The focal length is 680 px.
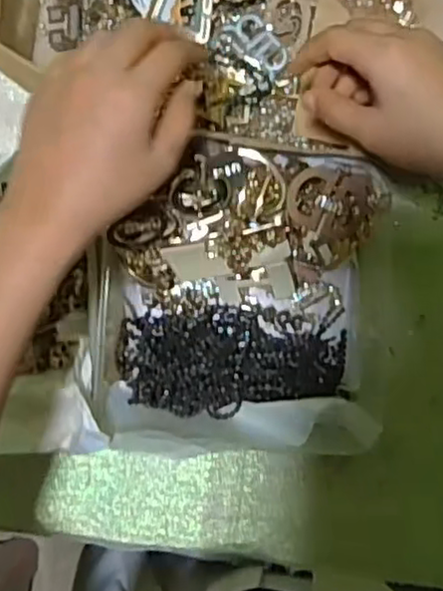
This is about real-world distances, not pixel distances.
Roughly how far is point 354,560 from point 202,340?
0.202 metres

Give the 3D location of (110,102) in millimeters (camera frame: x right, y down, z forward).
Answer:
(-54, -94, 328)

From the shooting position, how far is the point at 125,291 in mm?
522

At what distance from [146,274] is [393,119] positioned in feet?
0.727

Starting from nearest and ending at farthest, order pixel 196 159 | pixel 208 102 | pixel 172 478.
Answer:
pixel 196 159 → pixel 208 102 → pixel 172 478

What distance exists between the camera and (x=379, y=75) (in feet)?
1.076

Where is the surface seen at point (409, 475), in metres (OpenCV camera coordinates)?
(0.143, 0.136, 0.529)

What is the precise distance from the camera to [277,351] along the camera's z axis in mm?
501

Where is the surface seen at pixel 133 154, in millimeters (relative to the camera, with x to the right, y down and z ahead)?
(-44, -70, 338)

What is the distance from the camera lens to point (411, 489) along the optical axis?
1.736ft

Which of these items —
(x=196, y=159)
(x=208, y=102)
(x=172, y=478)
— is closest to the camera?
(x=196, y=159)

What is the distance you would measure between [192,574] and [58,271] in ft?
1.102

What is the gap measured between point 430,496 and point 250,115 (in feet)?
1.050

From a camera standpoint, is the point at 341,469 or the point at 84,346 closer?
the point at 84,346

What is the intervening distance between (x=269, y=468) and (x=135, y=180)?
287 mm

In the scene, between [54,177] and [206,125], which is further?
[206,125]

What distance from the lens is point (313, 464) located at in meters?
0.538

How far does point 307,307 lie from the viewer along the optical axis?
0.521 metres

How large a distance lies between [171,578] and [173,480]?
84 millimetres

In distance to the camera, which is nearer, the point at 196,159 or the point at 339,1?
the point at 196,159

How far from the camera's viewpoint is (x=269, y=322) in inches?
20.68

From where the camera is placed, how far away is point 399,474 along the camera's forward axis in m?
0.528

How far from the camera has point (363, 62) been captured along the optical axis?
334 mm
